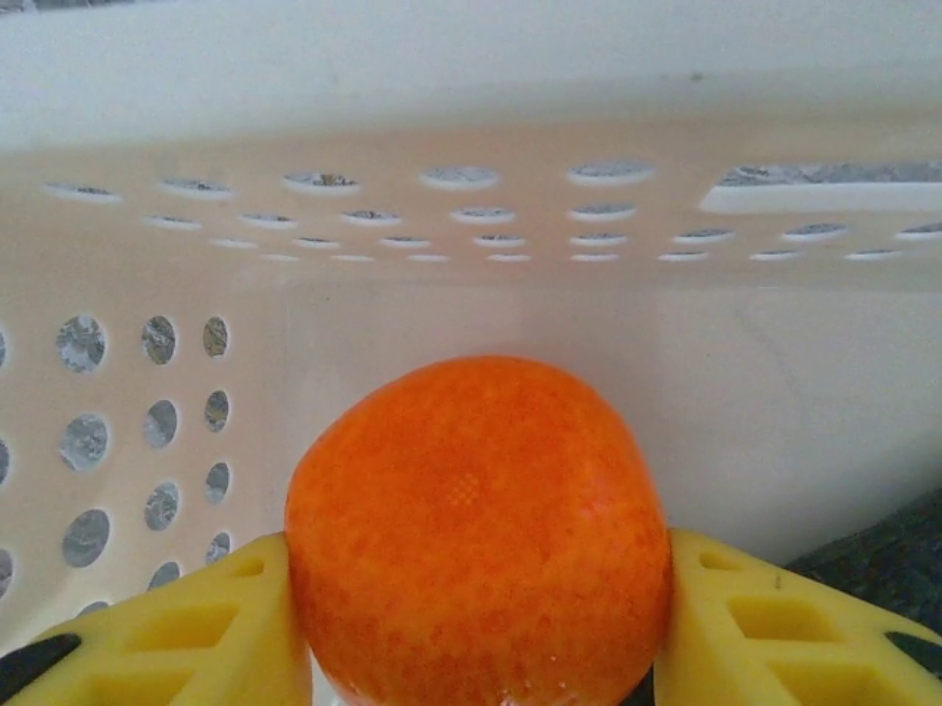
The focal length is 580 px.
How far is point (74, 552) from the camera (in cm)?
8.0
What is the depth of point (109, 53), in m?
0.05
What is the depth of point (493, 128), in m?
0.05
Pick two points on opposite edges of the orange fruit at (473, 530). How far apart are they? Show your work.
Actual size ≈ 5.5 cm
Edges: (286, 530), (666, 530)
Size in the image = 666 − 286 = 380 px
